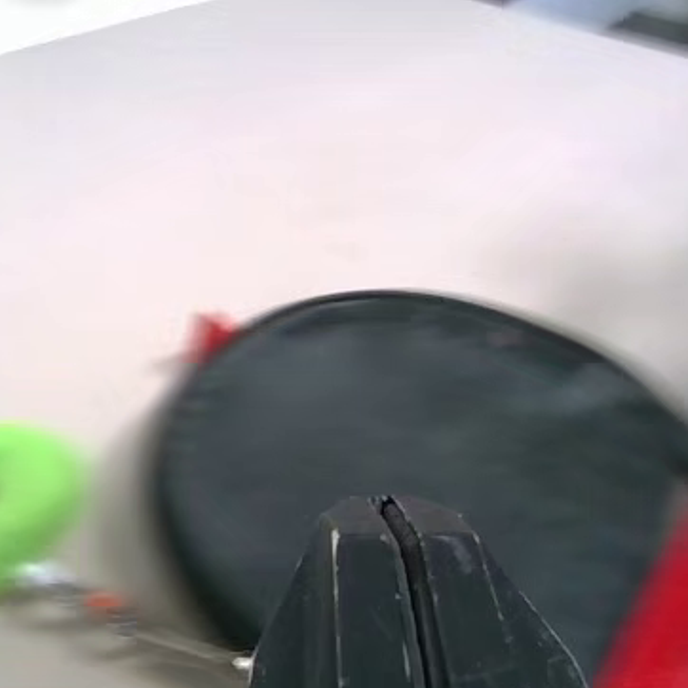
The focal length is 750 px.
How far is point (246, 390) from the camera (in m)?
0.238
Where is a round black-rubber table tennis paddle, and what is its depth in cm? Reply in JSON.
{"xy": [381, 392], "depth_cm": 24.6}
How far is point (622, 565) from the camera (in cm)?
20.0
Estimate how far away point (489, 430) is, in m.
0.236
